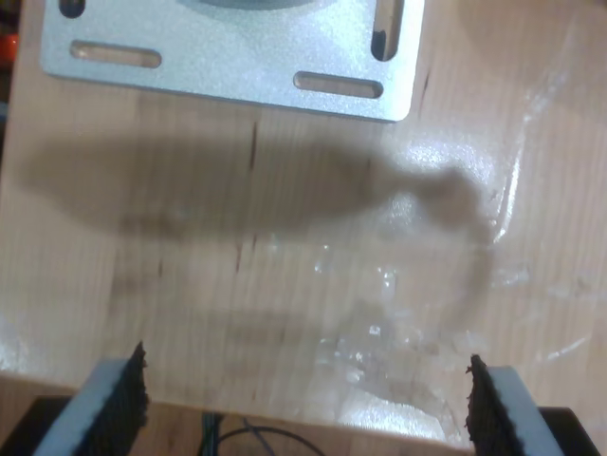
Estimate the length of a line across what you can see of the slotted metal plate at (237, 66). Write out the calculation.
Real size ≈ 12.9 cm
Opposite edges: (41, 61), (415, 61)
Size in the image = 415 - 41 = 374 px
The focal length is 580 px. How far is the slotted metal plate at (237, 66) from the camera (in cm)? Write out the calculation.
Distance from the camera = focal length × real size / size in the image = 580 × 12.9 / 374 = 20.0 cm
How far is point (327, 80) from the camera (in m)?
0.204
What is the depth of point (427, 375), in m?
0.220
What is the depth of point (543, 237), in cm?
21.6
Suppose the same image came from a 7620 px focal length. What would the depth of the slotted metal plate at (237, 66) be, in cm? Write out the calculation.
Distance from the camera = focal length × real size / size in the image = 7620 × 12.9 / 374 = 262.8 cm
